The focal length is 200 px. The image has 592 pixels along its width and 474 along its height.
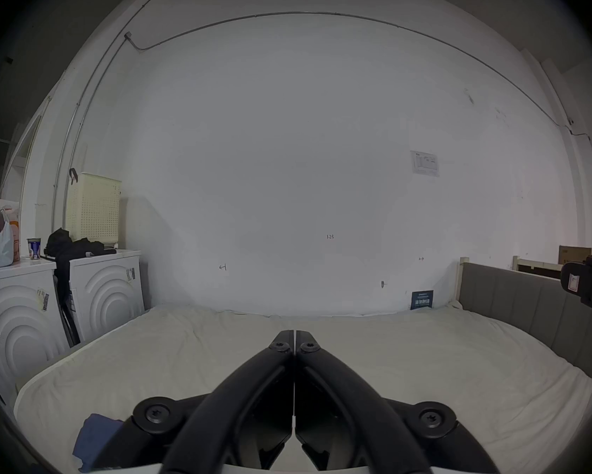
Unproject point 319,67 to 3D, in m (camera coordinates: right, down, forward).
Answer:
(0.168, -1.252, 1.129)

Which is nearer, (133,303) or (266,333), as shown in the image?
(266,333)

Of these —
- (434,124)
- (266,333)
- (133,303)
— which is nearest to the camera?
(266,333)

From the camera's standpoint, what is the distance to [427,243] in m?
1.14

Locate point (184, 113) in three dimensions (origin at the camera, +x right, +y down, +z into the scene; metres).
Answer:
(-0.837, -0.934, 1.172)

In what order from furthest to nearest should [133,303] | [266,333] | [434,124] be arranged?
[434,124] > [133,303] > [266,333]

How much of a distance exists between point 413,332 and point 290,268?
29.90 inches

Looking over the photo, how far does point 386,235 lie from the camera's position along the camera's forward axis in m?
1.14

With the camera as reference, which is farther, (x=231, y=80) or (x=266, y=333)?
(x=231, y=80)

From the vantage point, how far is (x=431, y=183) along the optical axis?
113.3 centimetres

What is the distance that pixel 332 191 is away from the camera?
1.15 metres

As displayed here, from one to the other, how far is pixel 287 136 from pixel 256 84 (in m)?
0.51

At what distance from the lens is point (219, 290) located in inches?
46.06

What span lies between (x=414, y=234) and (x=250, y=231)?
40.34 inches

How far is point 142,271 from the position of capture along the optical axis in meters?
1.20

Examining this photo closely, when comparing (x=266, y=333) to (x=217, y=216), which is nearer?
(x=266, y=333)

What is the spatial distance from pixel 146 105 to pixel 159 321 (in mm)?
1748

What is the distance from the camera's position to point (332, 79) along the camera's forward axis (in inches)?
44.53

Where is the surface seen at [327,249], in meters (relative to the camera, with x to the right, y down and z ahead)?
(0.184, 0.073, 1.152)

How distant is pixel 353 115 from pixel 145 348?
1680 millimetres

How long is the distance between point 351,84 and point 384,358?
1634mm

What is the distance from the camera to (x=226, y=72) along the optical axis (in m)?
1.15

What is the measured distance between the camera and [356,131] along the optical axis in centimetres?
114.1
